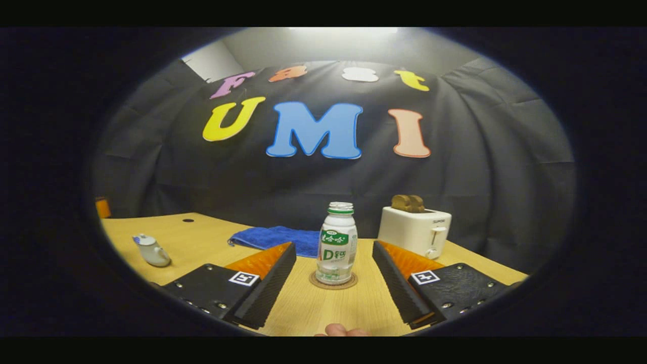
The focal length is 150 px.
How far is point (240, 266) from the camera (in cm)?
8.5
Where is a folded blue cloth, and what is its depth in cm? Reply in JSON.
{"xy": [273, 235], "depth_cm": 39.4}
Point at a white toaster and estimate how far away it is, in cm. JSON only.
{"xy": [415, 231], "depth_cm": 28.9}
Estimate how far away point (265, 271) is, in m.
0.085
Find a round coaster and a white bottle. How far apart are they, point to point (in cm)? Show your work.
Round coaster: pixel (334, 286), depth ≈ 21.9 cm
White bottle: pixel (337, 242), depth ≈ 21.4 cm
Gap in the image plane ≈ 10.4 cm
Depth gap = 21.9 - 21.4 = 0.5 cm
Total distance = √(gap in the image plane² + depth gap²) = √(10.4² + 0.5²) = 10.4 cm
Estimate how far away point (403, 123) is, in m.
0.474
